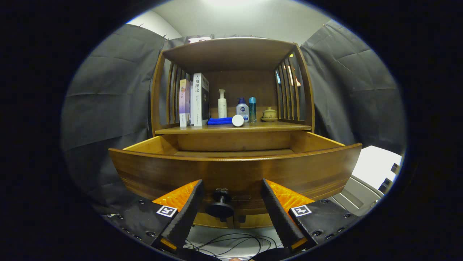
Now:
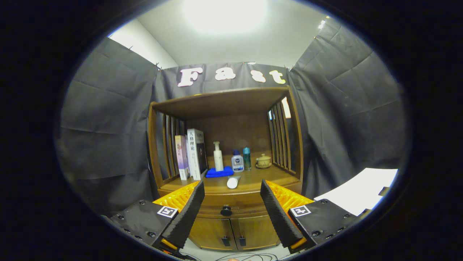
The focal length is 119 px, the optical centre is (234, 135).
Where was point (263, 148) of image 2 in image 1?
[269, 103]
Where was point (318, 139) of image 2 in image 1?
[323, 110]
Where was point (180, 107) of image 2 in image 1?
[189, 53]
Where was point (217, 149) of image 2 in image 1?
[222, 97]
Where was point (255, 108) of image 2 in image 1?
[262, 63]
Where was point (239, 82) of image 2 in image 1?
hidden
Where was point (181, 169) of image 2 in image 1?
[182, 114]
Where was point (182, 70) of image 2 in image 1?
[190, 39]
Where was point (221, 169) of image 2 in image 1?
[225, 116]
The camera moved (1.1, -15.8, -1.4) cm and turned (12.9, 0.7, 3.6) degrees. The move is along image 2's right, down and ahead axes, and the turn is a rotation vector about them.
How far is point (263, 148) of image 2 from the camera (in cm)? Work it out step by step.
Match in image 1: (269, 103)
Lens distortion: too large to triangulate
Estimated depth ≈ 70.1 cm
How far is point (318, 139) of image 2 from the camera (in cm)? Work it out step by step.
Match in image 1: (323, 110)
Lens distortion: too large to triangulate
Estimated depth ≈ 91.0 cm
